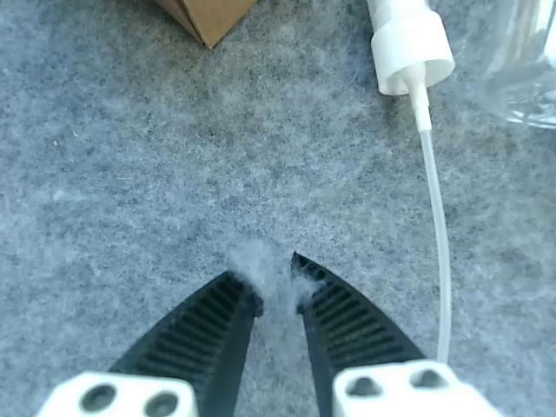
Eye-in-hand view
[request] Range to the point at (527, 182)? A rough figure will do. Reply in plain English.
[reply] It's about 13cm away.
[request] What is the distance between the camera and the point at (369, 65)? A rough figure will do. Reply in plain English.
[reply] It's roughly 13cm from the lens.
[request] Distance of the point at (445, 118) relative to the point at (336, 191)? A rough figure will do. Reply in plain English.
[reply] Roughly 4cm.
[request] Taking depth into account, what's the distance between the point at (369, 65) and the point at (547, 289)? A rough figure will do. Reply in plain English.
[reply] Approximately 9cm.
